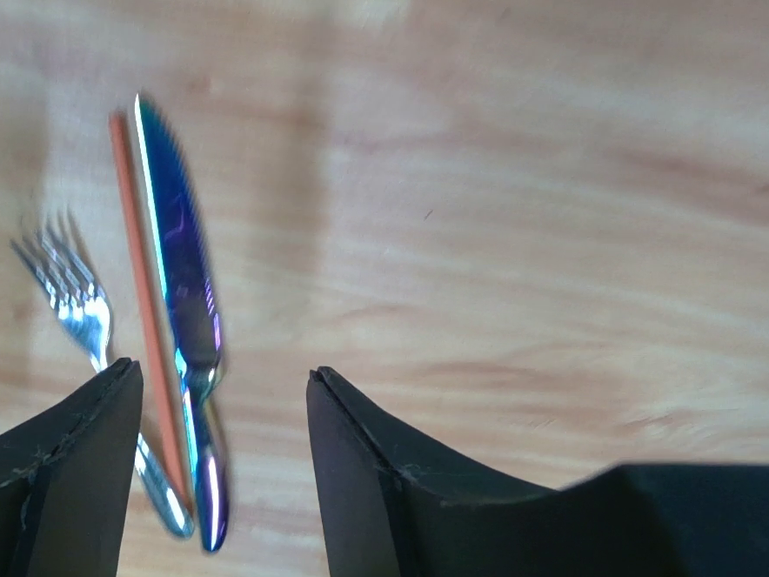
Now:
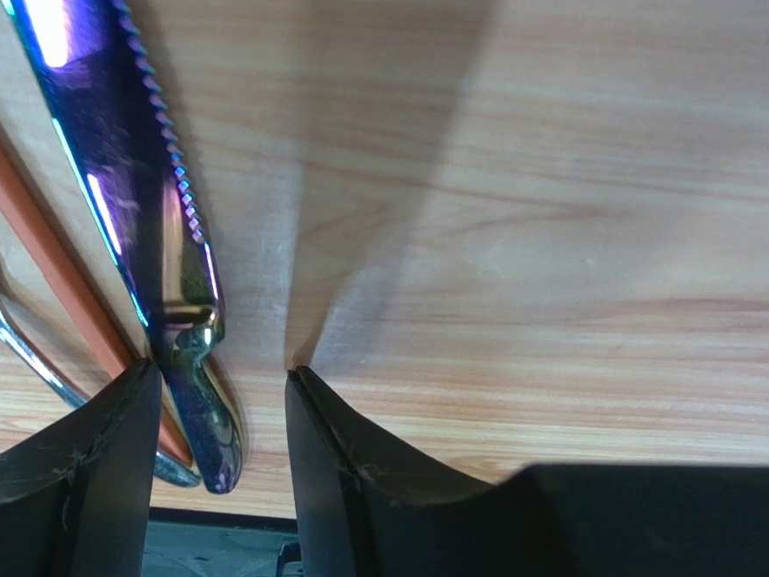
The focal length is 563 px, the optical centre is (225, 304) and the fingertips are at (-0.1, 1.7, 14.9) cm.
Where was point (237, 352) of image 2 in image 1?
[231, 401]
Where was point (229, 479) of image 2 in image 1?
[219, 531]
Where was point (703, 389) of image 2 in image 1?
[499, 436]
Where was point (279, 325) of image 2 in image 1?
[255, 379]
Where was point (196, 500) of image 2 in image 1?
out of view
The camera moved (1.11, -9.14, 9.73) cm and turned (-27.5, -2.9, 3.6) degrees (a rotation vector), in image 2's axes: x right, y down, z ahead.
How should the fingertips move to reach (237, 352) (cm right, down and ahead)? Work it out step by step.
In image 1: (231, 401)
Lens distortion: small
Corrected for the turn = (231, 401) rotated by (27.5, 2.9, -3.6) degrees = (258, 123)
Parallax in y = 123 - 352 = -229 px
Pixels from centre = 123 - 304 = -181 px
Depth = (focal length * move down - pixels from centre * move ahead) / parallax = (563 * (-9.14) - (-181) * 9.73) / (-229) = (-5145.82 - (-1761.13)) / (-229) = -3384.69 / (-229) = 14.8 cm
Right of the camera = (x - centre x) * depth / focal length = (237 - 225) * 14.8 / 563 = 0.3 cm
Down from the camera = (y - centre y) * depth / focal length = (352 - 304) * 14.8 / 563 = 1.3 cm
From the fingertips = (right, down, depth) - fingertips = (0.3, 1.3, 14.8) - (-0.1, 1.7, 14.9) = (0.4, -0.4, -0.1) cm
Is that point where the fingertips would close? yes
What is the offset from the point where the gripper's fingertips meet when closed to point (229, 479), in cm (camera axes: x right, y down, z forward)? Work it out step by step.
In image 1: (219, 531)
Lens distortion: small
Corrected for the turn = (219, 531) rotated by (27.5, 2.9, -3.6) degrees = (253, 249)
Parallax in y = 249 - 479 = -230 px
Pixels from centre = 249 - 304 = -55 px
Depth = (focal length * move down - pixels from centre * move ahead) / parallax = (563 * (-9.14) - (-55) * 9.73) / (-230) = (-5145.82 - (-535.15)) / (-230) = -4610.67 / (-230) = 20.0 cm
Right of the camera = (x - centre x) * depth / focal length = (229 - 225) * 20.0 / 563 = 0.1 cm
Down from the camera = (y - centre y) * depth / focal length = (479 - 304) * 20.0 / 563 = 6.2 cm
From the fingertips = (right, down, depth) - fingertips = (0.1, 6.2, 20.0) - (-0.1, 1.7, 14.9) = (0.2, 4.5, 5.1) cm
Is that point where the fingertips would close? no
